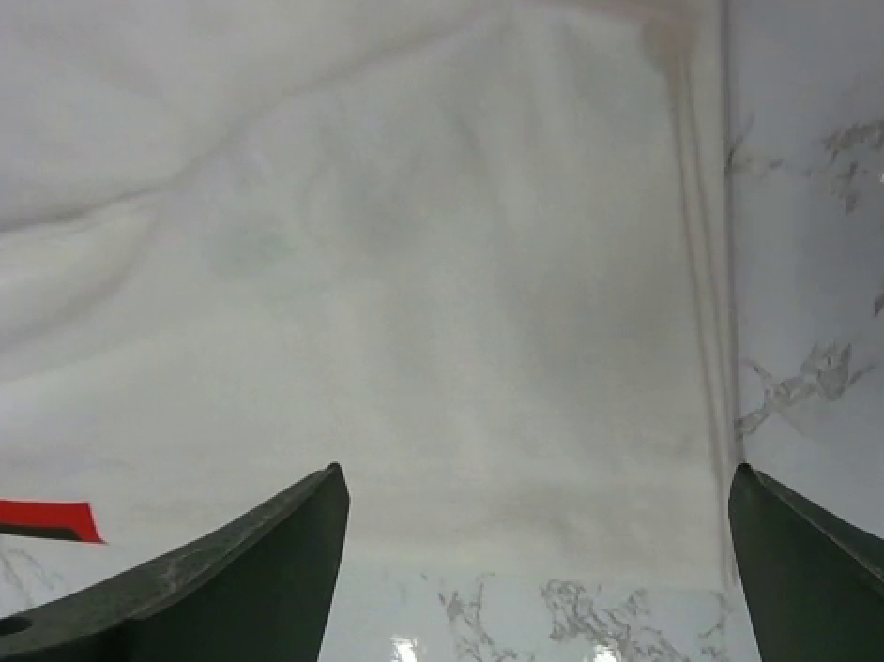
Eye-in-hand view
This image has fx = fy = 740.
How much does the wrist need to advance for the fingertips to be even with the white cloth seen at [421, 282]?
About 0.071 metres.
Sideways distance, fingertips to the white cloth seen at [421, 282]?
0.031 metres to the left.
